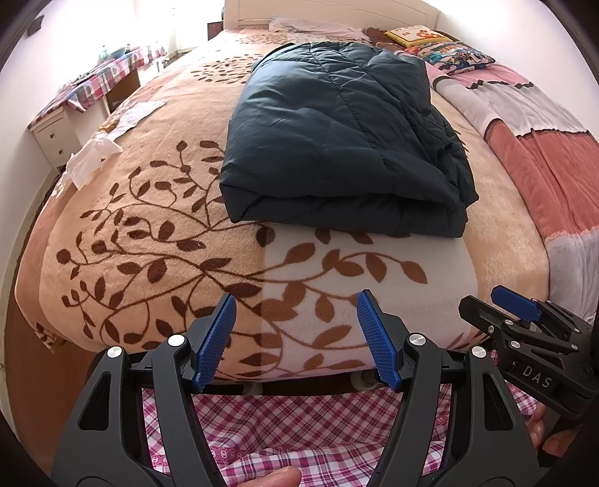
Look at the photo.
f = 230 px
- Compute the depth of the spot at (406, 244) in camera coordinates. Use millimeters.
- 231 mm
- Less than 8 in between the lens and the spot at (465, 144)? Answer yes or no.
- No
